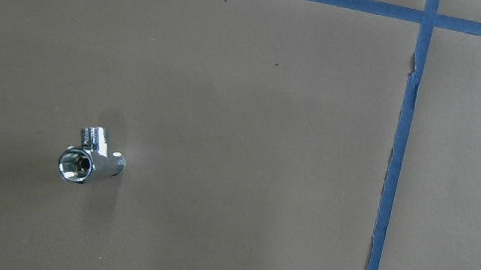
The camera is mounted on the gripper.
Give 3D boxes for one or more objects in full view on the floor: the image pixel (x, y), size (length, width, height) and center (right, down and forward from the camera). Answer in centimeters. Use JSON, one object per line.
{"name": "chrome metal pipe fitting", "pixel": [87, 162], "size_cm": [3.9, 2.8, 5.3], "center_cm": [-10.7, 1.5, 36.3]}

